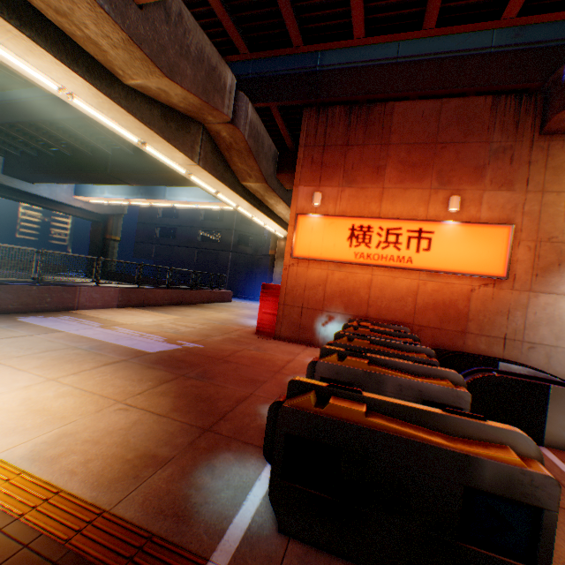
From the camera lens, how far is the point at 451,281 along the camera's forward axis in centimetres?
903

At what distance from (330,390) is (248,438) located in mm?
1869

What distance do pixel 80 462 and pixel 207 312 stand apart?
12.5 meters

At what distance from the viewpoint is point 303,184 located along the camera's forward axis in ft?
34.9

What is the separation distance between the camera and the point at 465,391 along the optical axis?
3.54 meters

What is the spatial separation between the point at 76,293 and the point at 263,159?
964cm

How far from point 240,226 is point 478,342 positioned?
112 feet

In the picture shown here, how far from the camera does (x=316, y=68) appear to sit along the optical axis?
10.7 m

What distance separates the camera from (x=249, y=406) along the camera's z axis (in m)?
4.69

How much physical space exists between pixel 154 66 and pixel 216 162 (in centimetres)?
530

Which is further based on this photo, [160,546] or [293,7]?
[293,7]

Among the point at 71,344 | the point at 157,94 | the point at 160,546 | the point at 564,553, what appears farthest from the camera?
the point at 157,94

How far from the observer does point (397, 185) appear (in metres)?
9.63

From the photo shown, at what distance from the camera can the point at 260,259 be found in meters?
39.5

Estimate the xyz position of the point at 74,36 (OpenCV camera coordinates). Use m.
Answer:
(-4.50, -5.32, 6.12)

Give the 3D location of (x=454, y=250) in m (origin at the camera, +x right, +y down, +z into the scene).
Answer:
(5.39, -1.01, 8.87)

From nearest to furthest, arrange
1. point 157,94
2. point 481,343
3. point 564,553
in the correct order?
point 564,553, point 157,94, point 481,343

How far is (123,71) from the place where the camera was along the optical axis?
7.05 m

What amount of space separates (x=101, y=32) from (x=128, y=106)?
1907 mm

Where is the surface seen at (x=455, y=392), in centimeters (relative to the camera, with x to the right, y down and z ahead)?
(218, 139, 357)

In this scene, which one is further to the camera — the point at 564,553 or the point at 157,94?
the point at 157,94

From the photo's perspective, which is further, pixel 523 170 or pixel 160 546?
pixel 523 170

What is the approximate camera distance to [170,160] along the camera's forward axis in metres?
10.7
